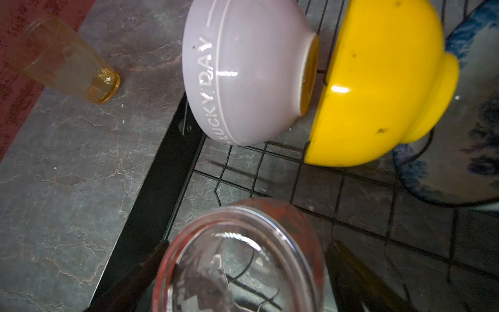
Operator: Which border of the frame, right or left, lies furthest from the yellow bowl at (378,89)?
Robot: left
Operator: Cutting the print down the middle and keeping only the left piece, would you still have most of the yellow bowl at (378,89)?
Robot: no
